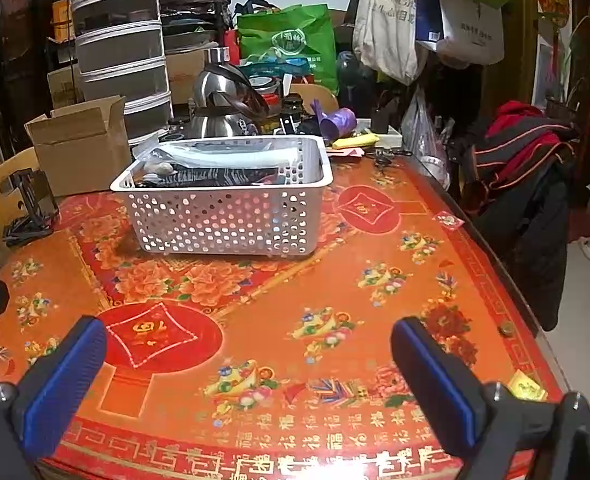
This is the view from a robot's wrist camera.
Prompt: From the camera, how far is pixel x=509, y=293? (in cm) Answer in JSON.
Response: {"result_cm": 41.3}

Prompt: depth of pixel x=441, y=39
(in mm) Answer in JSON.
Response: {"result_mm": 714}

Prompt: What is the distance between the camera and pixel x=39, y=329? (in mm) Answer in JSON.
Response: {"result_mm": 345}

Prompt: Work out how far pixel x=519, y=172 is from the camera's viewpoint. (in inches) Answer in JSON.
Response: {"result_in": 27.8}

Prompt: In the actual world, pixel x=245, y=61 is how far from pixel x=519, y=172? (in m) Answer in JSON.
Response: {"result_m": 0.991}

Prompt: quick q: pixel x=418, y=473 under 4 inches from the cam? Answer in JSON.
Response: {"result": false}

